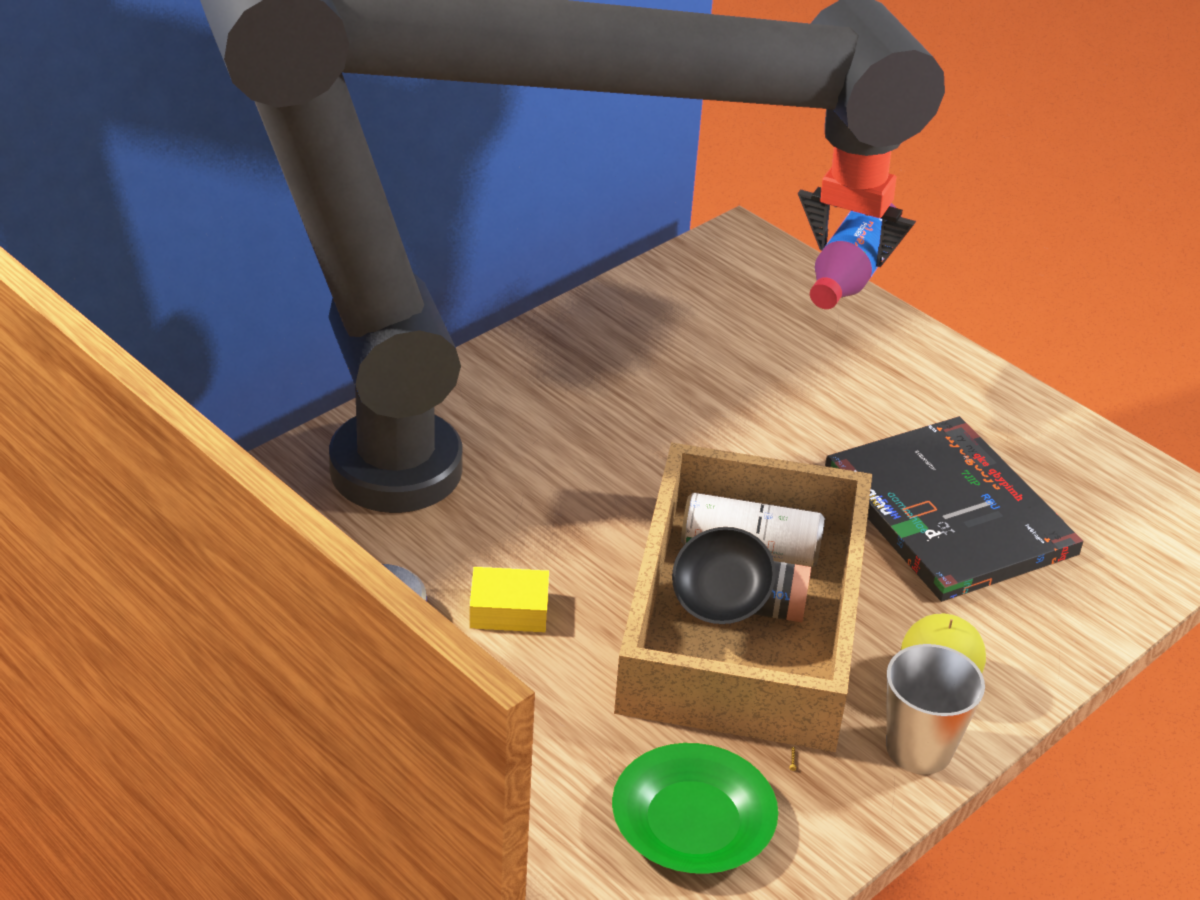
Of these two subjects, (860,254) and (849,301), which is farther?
(849,301)

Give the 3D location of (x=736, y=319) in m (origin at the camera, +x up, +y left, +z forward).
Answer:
(0.149, -0.156, 2.198)

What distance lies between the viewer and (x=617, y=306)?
2205 millimetres

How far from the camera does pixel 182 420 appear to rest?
1185 mm

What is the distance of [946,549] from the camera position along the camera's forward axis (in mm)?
1885

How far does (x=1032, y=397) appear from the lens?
211.5 centimetres

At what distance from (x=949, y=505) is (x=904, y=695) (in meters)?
0.293

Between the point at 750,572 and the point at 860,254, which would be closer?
the point at 750,572

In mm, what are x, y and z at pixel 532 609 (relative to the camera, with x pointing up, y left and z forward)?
(-148, 63, 1778)

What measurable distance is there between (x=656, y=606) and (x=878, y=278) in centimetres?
176.9

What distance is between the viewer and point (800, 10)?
4.269 m

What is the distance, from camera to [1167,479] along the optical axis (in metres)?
2.018

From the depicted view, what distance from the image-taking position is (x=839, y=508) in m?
1.900

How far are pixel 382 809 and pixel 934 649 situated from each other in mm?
655

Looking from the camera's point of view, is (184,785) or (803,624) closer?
(184,785)

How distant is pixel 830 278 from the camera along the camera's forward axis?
6.356 ft

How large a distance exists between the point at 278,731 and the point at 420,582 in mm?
534
